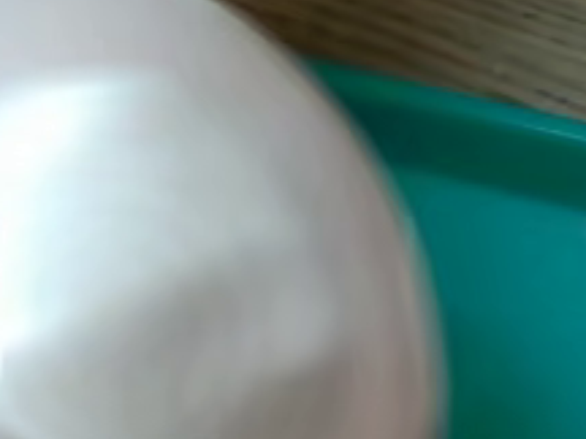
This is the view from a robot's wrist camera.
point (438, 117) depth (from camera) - 0.149 m
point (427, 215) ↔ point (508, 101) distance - 0.027 m
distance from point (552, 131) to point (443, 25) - 0.034 m
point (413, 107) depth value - 0.148 m
